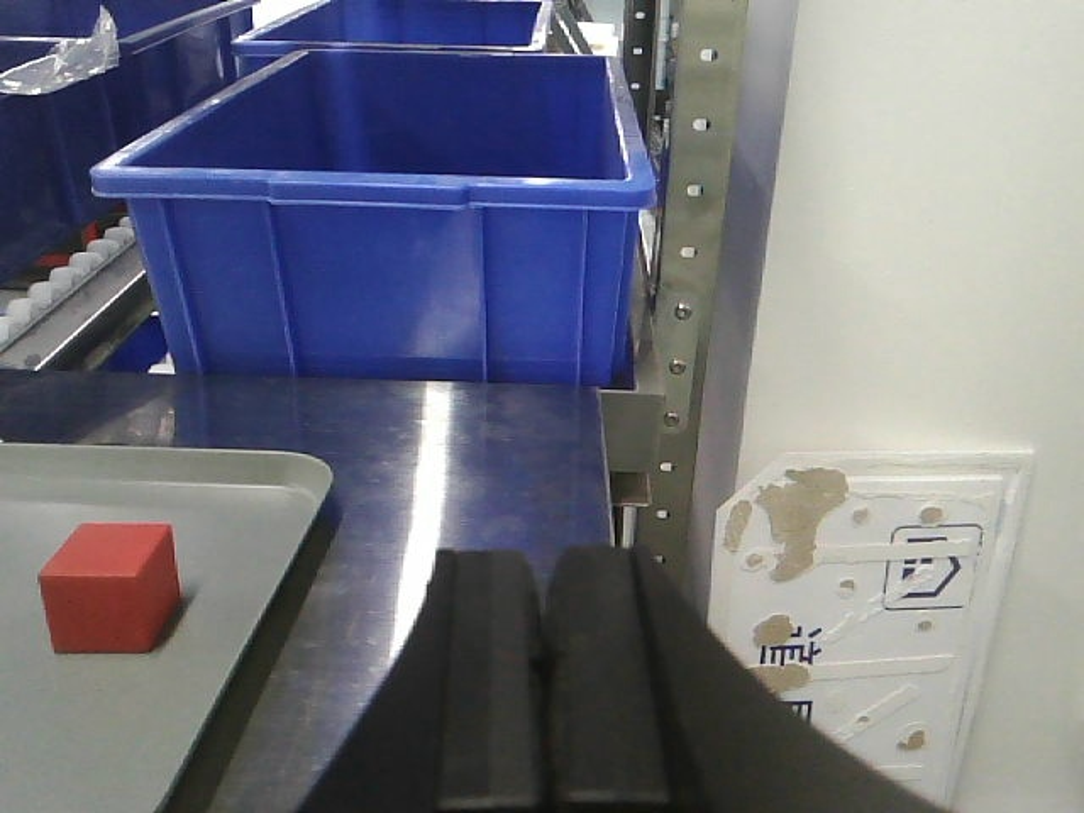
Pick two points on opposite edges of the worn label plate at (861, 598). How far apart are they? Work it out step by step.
Physical size ≈ 30.3 cm
Endpoints: (712, 563), (993, 630)
Size in pixels = √((993 - 712)² + (630 - 563)²) = 289 px
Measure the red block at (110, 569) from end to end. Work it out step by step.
Physical size ≈ 4.7 cm
Endpoints: (110, 522), (110, 652)
Size in pixels = 652 - 522 = 130 px
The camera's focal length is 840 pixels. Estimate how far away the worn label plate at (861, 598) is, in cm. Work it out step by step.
Depth = focal length × physical size / size in pixels = 840 × 30.3 / 289 = 88.1 cm
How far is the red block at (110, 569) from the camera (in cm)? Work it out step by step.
Depth = focal length × physical size / size in pixels = 840 × 4.7 / 130 = 30.4 cm
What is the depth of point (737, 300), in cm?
80.7
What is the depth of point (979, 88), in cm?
67.6
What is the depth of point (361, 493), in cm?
42.4
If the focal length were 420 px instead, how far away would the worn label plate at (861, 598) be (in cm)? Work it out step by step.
Depth = focal length × physical size / size in pixels = 420 × 30.3 / 289 = 44.0 cm
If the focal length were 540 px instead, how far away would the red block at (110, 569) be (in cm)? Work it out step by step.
Depth = focal length × physical size / size in pixels = 540 × 4.7 / 130 = 19.5 cm
